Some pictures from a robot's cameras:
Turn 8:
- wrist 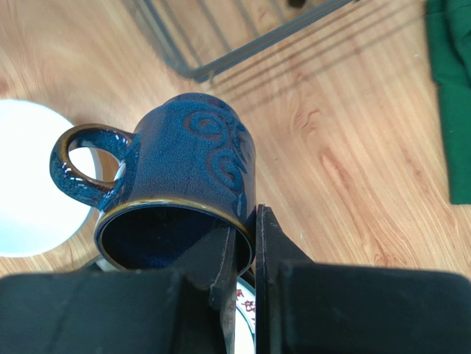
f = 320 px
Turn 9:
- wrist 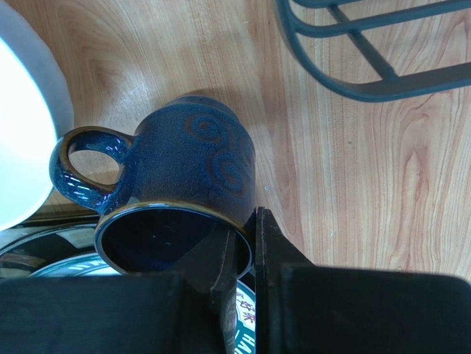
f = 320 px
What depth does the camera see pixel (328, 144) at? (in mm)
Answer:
210 millimeters
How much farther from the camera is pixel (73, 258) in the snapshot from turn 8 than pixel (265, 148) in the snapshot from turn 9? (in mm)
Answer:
104 millimeters
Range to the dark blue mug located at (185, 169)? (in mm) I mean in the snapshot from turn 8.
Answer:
112 millimeters
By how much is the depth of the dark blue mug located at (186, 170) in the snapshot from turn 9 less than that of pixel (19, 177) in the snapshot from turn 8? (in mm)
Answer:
187 millimeters
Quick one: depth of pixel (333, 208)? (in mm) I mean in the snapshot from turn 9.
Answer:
243 millimeters
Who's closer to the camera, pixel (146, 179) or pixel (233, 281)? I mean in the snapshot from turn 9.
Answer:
pixel (233, 281)
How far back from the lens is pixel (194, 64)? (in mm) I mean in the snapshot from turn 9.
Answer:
177 millimeters
